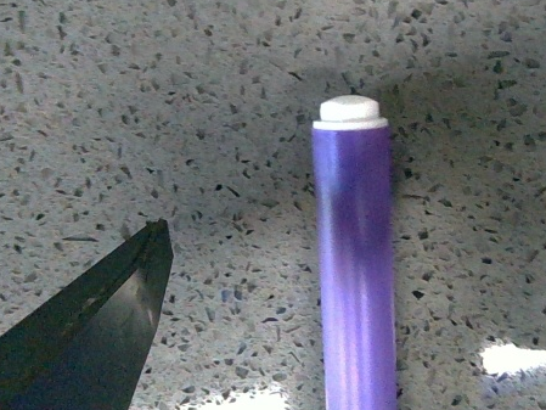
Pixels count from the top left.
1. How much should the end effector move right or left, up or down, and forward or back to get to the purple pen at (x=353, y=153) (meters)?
left 0.001 / up 0.017 / forward 0.007
